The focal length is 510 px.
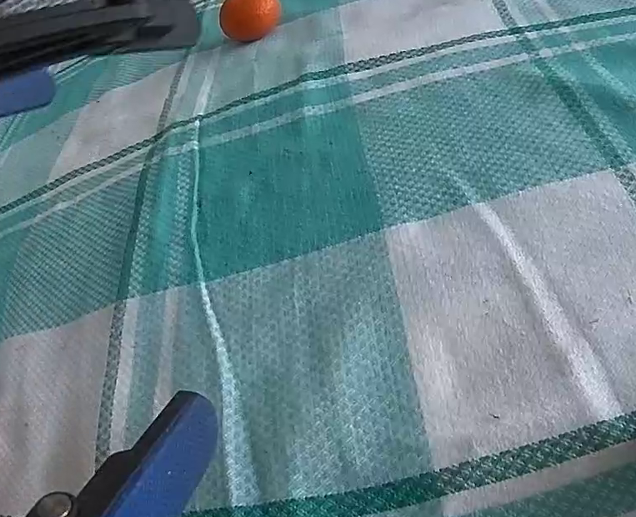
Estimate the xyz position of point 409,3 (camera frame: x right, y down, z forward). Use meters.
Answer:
(0.043, -0.134, 0.244)

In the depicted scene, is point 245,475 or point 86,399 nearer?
point 245,475

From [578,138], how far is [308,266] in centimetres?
9.9

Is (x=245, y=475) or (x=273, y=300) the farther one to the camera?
(x=273, y=300)

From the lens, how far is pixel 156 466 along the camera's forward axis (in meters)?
0.09

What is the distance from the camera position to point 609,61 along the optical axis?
6.71 inches

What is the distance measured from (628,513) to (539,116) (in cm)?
13.4

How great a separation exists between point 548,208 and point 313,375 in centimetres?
8.3

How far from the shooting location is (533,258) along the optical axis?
13.1 centimetres

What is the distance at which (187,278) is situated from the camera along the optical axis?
6.77 inches

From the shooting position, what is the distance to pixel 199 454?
11.3 centimetres

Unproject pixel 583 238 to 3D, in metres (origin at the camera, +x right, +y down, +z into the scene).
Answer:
(0.074, -0.005, 0.130)

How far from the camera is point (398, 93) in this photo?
196 mm

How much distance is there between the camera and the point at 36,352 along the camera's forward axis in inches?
7.05

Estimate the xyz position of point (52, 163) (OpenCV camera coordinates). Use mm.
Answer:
(-160, -53, 271)

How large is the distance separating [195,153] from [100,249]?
0.188 ft

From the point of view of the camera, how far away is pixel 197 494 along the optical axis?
0.404ft

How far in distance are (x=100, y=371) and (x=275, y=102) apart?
13.2 cm

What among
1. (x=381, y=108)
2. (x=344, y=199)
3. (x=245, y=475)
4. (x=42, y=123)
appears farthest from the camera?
(x=42, y=123)

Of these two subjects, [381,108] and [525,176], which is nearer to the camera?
[525,176]

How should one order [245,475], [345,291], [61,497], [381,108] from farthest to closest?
[381,108]
[345,291]
[245,475]
[61,497]

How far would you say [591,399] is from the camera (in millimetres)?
104
